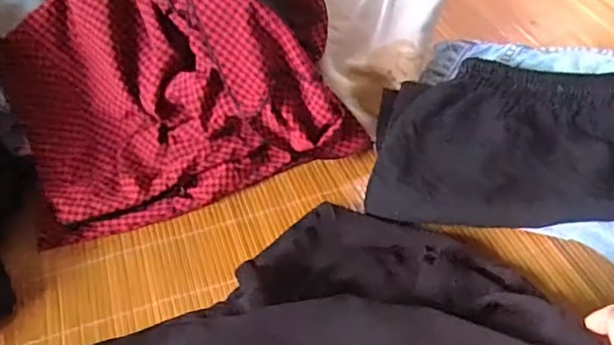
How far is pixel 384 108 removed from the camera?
57.6cm

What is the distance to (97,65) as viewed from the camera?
1.863 ft

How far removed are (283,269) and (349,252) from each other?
0.056 m

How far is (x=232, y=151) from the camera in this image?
559mm

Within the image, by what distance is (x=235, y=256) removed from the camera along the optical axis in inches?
20.62

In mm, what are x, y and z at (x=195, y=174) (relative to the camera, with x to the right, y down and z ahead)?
(-103, 2, 567)

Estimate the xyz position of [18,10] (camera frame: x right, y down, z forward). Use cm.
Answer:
(-26.8, -15.2, 58.1)

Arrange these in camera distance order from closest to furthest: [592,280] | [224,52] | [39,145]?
[592,280] < [224,52] < [39,145]

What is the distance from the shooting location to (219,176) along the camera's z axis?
565 millimetres

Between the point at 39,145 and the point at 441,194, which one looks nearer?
the point at 441,194

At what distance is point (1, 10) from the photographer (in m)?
0.581

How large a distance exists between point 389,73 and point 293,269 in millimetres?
213

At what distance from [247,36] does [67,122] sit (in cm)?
20.9

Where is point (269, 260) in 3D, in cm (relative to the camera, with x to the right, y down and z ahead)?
(-3.0, 7.3, 49.6)

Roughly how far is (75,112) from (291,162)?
210 mm

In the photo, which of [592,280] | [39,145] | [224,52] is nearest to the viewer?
[592,280]

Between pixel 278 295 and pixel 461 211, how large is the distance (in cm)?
16.0

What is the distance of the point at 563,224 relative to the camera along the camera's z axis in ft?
1.474

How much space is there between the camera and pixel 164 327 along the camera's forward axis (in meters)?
0.475

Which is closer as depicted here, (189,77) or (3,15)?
(189,77)

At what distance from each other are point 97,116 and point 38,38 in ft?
0.299

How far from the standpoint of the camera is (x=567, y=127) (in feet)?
1.682
